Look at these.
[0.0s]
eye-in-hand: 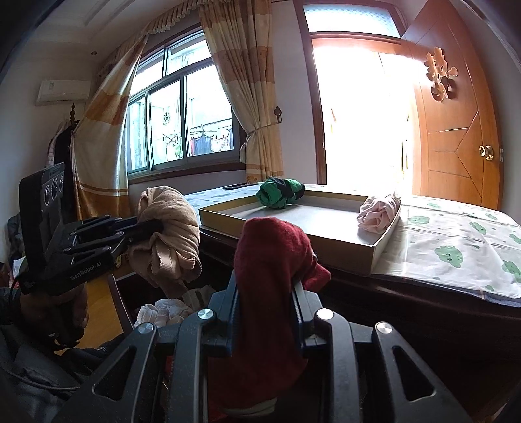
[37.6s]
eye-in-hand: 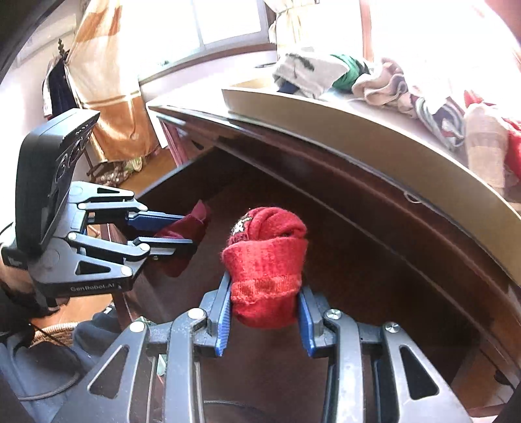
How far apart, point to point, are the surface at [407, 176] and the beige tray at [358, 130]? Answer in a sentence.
Going straight from the surface at [407, 176] to the beige tray at [358, 130] covers 42 mm.
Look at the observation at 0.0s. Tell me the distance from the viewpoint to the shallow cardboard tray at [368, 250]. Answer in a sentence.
The z-distance from the camera to the shallow cardboard tray at [368, 250] is 166 mm.
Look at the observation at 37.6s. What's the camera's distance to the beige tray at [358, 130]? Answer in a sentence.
Measured from the camera, the beige tray at [358, 130] is 108 mm away.
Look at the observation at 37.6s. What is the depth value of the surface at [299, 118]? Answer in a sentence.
The surface at [299, 118] appears at a camera distance of 142 mm.
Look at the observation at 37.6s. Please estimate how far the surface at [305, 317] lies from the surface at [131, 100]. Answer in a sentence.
The real-world distance between the surface at [305, 317] and the surface at [131, 100] is approximately 2017 mm.
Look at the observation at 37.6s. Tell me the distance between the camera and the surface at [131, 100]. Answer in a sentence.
Seen from the camera, the surface at [131, 100] lies at a depth of 1242 mm.
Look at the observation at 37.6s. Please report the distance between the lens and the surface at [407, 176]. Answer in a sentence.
The distance from the camera to the surface at [407, 176] is 95 mm.
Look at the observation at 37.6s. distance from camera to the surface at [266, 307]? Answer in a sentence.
Measured from the camera, the surface at [266, 307] is 86 mm away.
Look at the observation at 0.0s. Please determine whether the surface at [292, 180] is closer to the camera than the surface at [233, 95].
yes
